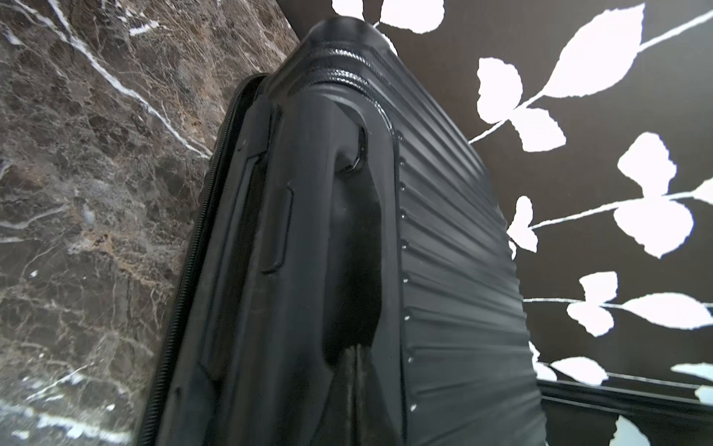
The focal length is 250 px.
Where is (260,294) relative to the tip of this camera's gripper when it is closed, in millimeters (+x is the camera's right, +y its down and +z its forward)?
(-38, -20, 9)

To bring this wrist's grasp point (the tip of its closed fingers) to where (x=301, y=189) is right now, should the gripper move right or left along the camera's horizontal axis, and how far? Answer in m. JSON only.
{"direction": "left", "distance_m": 0.024}

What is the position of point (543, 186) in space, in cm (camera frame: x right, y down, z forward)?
(33.2, -5.0, 43.2)

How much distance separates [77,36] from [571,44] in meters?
0.561

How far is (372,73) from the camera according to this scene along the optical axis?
0.170m

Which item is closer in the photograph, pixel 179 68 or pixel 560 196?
pixel 179 68

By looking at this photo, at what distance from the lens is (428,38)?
0.395 metres

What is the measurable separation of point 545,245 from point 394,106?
0.477 m

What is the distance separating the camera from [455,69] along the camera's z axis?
0.400 m

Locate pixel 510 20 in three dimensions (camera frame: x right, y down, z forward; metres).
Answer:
(0.217, -0.250, 0.339)

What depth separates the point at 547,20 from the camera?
32.3 cm

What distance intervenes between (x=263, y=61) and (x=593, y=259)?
2.166 feet

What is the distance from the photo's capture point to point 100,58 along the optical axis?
0.250 metres

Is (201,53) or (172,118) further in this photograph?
(201,53)

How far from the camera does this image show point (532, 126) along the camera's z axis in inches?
15.45

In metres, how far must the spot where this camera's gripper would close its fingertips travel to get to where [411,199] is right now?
0.103

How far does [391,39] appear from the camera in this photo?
0.421 m

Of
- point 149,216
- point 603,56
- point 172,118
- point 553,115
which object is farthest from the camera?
point 553,115

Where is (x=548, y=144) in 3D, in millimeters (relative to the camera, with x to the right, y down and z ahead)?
(313, -108, 396)

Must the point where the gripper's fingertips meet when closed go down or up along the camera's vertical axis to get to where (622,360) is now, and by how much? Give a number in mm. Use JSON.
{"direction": "down", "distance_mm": 240}

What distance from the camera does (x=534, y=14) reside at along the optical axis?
32.5 centimetres

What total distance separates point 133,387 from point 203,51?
0.359m

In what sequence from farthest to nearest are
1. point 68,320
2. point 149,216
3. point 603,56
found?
point 603,56 > point 149,216 > point 68,320

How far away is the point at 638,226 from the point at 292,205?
0.561 m

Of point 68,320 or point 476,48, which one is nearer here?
point 68,320

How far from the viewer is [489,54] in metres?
0.370

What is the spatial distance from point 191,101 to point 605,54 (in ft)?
1.706
